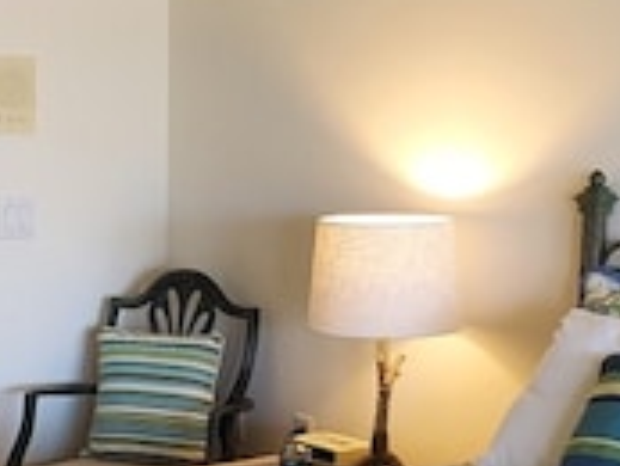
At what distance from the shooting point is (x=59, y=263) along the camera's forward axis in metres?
4.62

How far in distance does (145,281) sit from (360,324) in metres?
1.15

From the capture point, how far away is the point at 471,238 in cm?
400

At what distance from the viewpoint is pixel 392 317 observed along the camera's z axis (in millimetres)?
3800

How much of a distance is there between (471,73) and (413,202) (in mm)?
350

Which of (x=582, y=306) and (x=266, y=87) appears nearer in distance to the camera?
(x=582, y=306)

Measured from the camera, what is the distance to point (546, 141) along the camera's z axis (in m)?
3.82

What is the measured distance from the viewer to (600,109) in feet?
12.2

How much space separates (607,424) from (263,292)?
169 cm

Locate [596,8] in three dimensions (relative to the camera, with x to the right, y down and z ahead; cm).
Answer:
(60, -47, 370)

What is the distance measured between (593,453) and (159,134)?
209 centimetres

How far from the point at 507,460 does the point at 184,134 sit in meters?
1.72

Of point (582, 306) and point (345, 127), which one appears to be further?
point (345, 127)

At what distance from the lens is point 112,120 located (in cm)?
469

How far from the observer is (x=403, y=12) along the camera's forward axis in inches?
162

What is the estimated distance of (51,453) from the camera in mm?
4693

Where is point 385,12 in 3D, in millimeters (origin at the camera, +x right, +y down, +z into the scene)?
(176, -519, 4158)

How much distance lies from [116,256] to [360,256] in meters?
1.13

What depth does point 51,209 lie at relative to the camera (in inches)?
180

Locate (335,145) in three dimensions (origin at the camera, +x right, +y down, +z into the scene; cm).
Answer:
(6, -22, 432)
